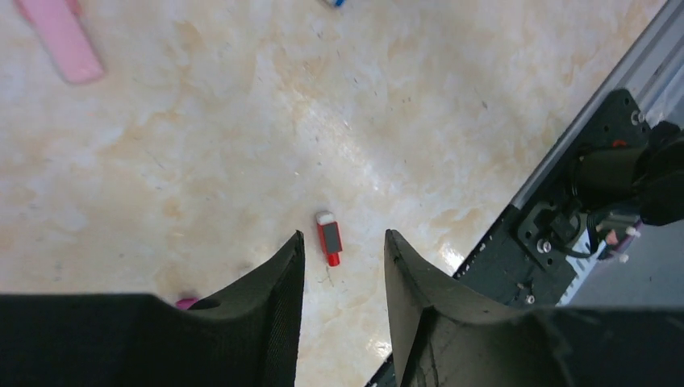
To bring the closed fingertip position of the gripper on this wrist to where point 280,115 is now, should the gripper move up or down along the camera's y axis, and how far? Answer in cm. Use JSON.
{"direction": "up", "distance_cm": 7.4}

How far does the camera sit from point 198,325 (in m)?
0.043

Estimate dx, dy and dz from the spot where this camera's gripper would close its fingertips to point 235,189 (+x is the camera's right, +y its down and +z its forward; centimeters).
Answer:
(-7.8, -2.2, 9.2)

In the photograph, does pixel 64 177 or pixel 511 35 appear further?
pixel 511 35

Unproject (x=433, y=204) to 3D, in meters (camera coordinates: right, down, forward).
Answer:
(0.073, 0.009, 0.297)

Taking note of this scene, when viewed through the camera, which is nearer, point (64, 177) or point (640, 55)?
point (64, 177)

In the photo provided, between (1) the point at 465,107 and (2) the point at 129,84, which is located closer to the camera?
(2) the point at 129,84

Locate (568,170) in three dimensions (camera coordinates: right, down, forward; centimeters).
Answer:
(21.2, -2.2, 33.2)

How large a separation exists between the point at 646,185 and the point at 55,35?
1.340 feet

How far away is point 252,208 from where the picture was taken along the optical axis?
0.806 ft

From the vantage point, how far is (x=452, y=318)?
5.8 cm

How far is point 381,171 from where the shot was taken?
278mm

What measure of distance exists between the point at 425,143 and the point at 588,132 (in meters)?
0.184

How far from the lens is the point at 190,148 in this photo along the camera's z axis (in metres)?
0.229

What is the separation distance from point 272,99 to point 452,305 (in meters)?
0.207

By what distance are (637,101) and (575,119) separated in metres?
0.091

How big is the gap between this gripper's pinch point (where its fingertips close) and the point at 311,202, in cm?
11.5

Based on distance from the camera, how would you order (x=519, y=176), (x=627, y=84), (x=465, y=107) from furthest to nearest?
1. (x=627, y=84)
2. (x=519, y=176)
3. (x=465, y=107)

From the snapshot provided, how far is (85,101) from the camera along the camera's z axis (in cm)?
20.7

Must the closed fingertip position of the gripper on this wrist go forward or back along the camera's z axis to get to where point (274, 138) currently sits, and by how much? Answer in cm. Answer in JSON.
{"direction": "forward", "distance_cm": 9.8}

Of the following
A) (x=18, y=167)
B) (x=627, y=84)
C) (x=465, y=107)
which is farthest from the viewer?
(x=627, y=84)

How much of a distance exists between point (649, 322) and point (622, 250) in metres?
0.442

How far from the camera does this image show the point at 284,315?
0.282 feet

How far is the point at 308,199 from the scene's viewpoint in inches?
10.21

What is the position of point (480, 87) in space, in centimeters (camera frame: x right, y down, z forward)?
(11.6, -9.3, 30.3)

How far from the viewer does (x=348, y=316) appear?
0.279 m

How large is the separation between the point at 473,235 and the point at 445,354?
27.2 cm
